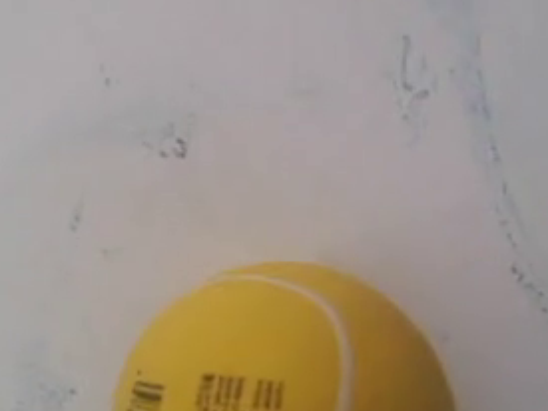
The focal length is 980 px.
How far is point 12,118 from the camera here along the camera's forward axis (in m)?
0.203

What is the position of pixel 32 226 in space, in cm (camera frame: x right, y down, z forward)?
(-5.1, 0.4, 20.3)

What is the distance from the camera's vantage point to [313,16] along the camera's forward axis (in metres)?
0.202

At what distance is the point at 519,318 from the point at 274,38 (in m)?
0.074

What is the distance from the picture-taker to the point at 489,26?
7.90 inches

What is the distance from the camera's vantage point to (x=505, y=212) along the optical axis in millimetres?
200

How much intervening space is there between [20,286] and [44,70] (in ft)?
0.149

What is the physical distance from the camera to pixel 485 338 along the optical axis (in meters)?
0.200

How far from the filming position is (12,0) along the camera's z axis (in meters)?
0.204

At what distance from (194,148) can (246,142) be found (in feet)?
0.035

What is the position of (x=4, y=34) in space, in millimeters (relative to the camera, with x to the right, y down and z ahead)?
(-56, -36, 204)

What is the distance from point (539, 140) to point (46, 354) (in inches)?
4.28

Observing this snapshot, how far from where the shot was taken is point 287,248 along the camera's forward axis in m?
0.201

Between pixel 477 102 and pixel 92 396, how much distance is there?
9.8cm

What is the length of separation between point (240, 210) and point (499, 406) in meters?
0.065

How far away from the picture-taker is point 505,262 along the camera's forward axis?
0.200 meters

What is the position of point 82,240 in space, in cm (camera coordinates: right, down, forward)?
(-4.0, 0.7, 20.3)

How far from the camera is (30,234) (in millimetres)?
203
